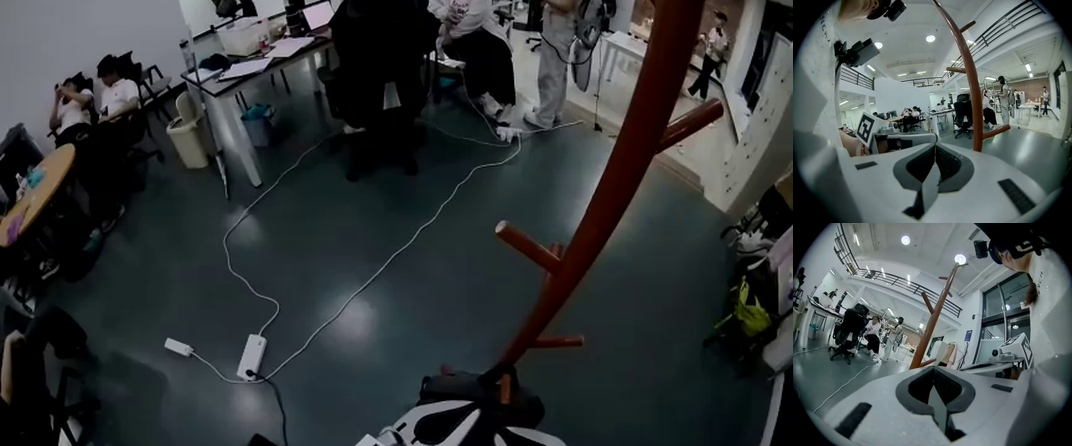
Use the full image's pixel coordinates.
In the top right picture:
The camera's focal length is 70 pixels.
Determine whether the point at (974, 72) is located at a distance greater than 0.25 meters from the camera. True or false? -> false
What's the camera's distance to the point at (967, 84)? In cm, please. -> around 502.6 centimeters
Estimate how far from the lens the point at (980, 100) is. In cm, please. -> around 15.6 centimeters
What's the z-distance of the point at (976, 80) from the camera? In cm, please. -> around 15.5 centimeters
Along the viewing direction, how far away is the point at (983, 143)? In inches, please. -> around 48.2 inches
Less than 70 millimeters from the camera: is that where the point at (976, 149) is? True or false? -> false
